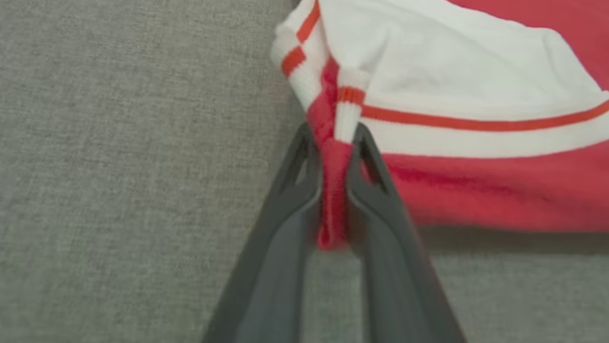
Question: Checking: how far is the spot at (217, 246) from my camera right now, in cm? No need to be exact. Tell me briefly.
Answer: Around 13 centimeters.

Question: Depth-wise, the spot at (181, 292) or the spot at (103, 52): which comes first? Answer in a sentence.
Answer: That would be the spot at (181, 292).

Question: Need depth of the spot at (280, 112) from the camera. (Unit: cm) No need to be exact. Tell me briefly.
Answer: Roughly 15 centimeters.

